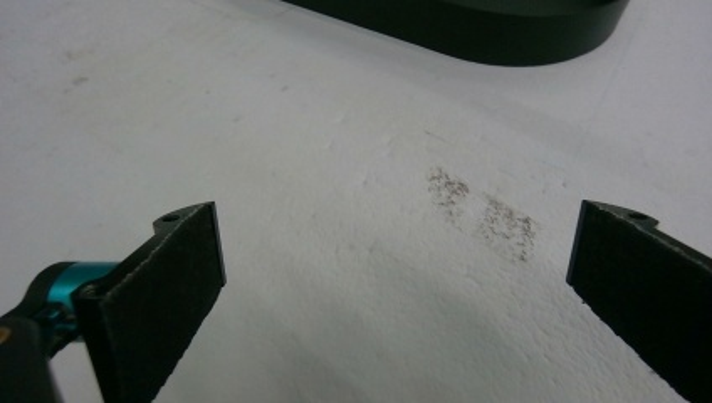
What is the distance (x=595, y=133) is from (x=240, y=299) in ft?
0.579

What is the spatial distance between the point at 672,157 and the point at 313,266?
0.167 meters

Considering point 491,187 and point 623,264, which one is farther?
point 491,187

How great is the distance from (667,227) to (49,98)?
309mm

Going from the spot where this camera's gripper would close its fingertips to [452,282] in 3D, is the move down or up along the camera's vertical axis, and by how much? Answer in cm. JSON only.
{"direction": "down", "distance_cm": 2.3}

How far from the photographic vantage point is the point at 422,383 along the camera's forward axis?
114mm

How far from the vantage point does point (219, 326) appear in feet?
0.420

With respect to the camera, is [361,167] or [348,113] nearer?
[361,167]

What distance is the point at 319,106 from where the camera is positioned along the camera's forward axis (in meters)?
0.194

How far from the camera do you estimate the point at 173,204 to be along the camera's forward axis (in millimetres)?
159

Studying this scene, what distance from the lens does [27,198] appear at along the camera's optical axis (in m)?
0.161

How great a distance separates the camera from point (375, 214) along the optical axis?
15.3cm

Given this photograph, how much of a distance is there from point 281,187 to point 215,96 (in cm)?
7.7

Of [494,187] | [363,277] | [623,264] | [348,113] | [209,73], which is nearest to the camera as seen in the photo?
[623,264]

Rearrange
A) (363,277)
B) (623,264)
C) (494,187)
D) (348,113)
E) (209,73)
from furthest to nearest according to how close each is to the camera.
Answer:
1. (209,73)
2. (348,113)
3. (494,187)
4. (363,277)
5. (623,264)

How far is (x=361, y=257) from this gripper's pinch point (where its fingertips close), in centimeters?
3.1

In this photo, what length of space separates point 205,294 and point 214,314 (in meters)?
0.053

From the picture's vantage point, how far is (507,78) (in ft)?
0.662

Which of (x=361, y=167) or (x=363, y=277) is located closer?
(x=363, y=277)

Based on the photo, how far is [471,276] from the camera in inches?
5.27

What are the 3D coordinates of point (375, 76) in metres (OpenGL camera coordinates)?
(0.011, 0.071, -0.207)

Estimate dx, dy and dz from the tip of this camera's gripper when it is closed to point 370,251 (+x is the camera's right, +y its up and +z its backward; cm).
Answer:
(-0.3, -1.3, -2.9)

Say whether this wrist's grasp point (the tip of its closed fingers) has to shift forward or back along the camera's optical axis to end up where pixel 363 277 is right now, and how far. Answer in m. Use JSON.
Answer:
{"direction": "forward", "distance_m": 0.021}

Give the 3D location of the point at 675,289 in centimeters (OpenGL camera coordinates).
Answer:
(5.8, -1.6, -6.5)

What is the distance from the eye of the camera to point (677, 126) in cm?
17.4

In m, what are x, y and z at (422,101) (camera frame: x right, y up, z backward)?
(0.035, 0.053, -0.193)

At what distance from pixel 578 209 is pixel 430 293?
0.247ft
